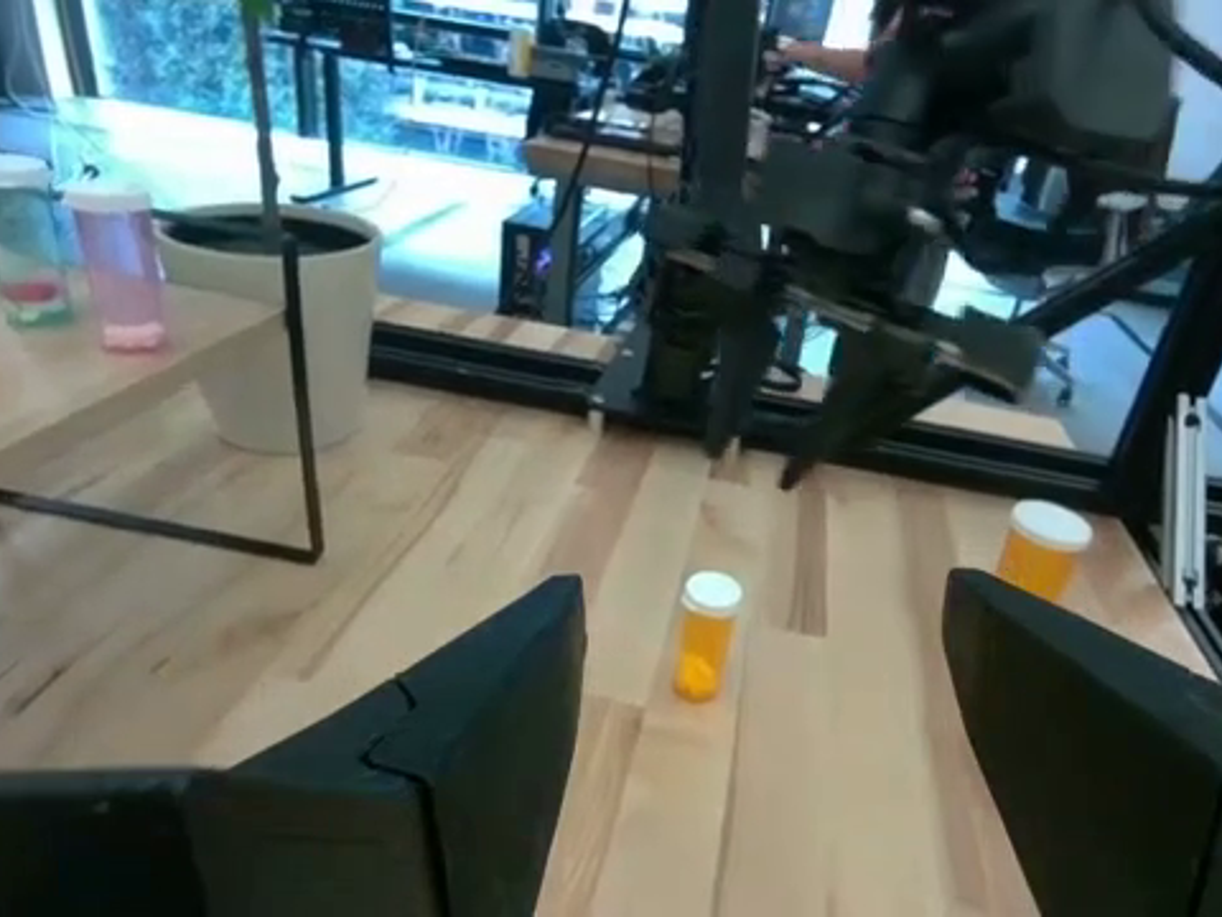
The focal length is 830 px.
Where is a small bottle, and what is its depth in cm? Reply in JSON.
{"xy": [110, 205], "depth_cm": 29.9}
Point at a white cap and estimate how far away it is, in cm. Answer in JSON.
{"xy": [1050, 526], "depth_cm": 47.5}
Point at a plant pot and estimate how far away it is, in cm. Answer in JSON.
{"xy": [248, 390], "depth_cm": 52.5}
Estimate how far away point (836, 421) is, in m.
0.353
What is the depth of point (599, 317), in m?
2.410
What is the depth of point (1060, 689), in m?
0.078
